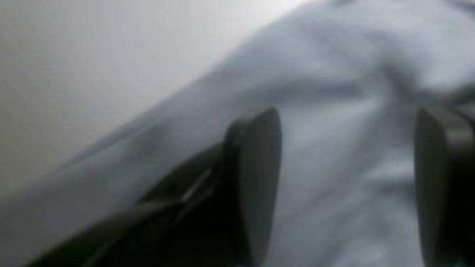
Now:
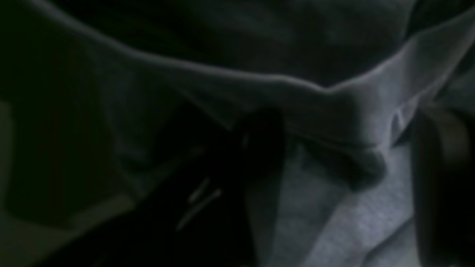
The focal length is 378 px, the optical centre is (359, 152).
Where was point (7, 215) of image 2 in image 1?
out of view
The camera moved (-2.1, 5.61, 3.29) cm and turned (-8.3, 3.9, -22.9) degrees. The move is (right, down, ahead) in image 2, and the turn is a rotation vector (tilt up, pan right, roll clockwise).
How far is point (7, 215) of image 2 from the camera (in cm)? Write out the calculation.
In image 1: out of view, so can't triangulate
Depth by eye ≈ 10.7 cm
